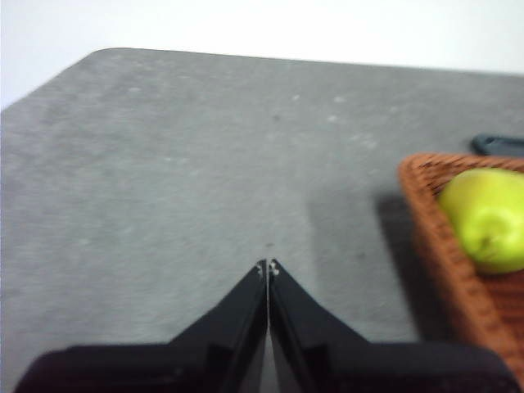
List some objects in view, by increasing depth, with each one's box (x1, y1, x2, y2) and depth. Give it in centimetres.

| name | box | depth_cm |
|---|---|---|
| brown basket | [399, 153, 524, 389] | 17.9 |
| yellow-green apple | [438, 168, 524, 273] | 22.9 |

